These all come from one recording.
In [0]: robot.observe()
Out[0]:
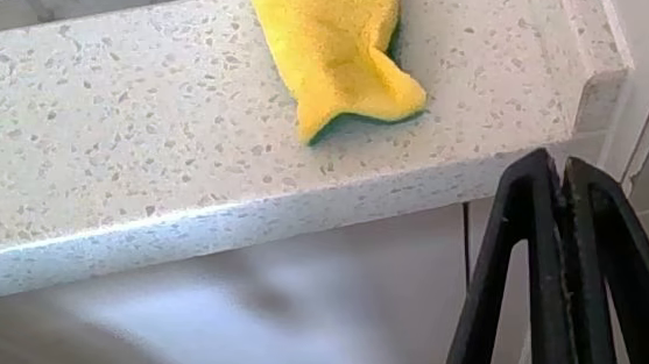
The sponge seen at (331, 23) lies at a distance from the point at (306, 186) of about 6.2 centimeters.
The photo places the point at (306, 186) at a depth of 26.7 centimeters.
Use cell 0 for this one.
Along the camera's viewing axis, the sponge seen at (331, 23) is 28.1 centimeters out.
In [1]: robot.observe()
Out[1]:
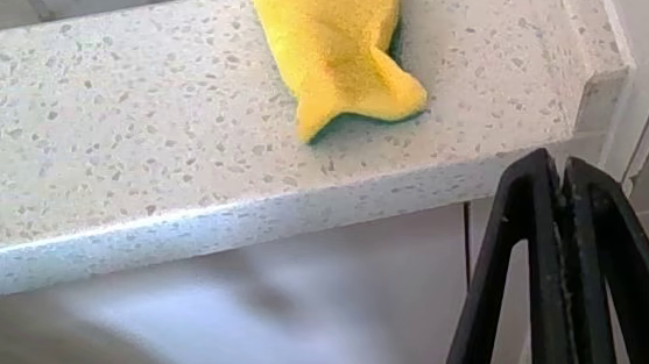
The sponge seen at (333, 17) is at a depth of 28.2 centimeters.
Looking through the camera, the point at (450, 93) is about 27.2 centimeters away.
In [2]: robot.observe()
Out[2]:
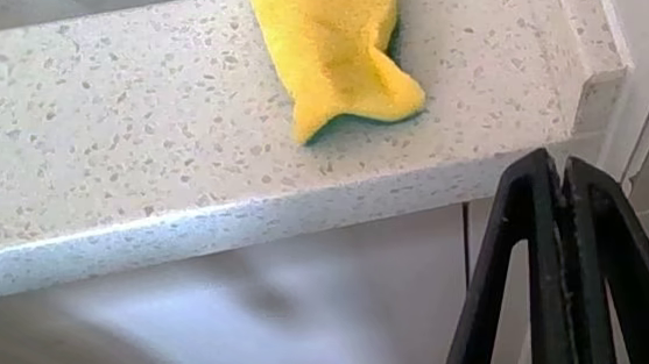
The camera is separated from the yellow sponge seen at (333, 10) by 28.2 centimeters.
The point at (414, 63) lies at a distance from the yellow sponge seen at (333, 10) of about 3.5 centimeters.
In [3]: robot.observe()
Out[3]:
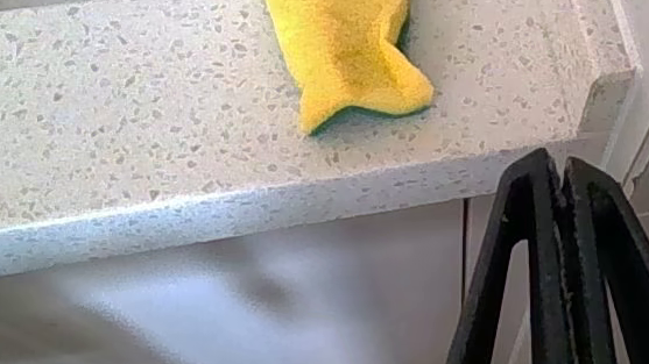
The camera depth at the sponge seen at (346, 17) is 28.1 centimeters.
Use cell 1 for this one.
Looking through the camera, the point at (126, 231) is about 27.4 centimeters away.
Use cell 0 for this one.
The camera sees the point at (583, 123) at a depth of 26.6 centimeters.
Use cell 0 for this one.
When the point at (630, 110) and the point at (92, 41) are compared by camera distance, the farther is the point at (92, 41).
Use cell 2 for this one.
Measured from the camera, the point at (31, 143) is 29.7 centimeters away.
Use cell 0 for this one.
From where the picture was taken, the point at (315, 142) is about 27.4 centimeters away.
